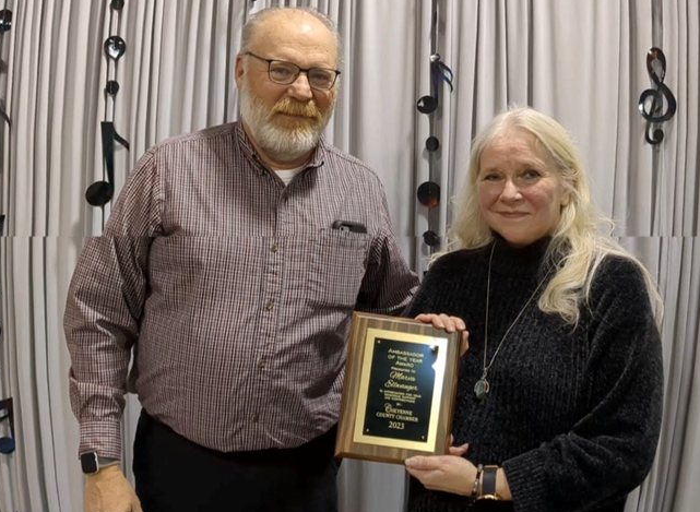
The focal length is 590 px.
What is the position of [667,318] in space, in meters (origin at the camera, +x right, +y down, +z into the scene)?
(0.85, 0.17, 1.55)

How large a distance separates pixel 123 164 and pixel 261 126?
2.00ft

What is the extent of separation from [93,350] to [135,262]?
21 cm

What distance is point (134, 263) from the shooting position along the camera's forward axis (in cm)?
129

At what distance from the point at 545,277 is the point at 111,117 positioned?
1.29 metres

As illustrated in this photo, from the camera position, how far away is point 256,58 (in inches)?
51.6

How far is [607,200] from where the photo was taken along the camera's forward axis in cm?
154

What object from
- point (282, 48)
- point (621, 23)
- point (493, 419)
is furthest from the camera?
point (621, 23)

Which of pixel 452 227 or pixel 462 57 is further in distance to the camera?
pixel 462 57

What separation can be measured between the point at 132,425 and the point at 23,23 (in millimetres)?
1218

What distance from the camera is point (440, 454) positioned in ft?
3.44

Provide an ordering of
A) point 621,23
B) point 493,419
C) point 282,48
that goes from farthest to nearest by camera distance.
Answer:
point 621,23 → point 282,48 → point 493,419

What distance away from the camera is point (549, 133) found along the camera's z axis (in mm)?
1123

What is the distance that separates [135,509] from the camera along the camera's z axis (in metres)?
1.26

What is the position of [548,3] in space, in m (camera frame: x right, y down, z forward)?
(0.53, -0.68, 1.58)

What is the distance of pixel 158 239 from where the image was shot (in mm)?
1296

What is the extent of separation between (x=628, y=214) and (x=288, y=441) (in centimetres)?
106

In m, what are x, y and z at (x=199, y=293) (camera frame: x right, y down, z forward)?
(-0.32, 0.08, 1.26)

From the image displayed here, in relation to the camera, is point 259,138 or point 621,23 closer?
point 259,138

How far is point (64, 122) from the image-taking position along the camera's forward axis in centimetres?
173

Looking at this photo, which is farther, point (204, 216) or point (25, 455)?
point (25, 455)

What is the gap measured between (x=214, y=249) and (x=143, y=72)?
2.37 feet

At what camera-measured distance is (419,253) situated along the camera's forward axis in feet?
5.28
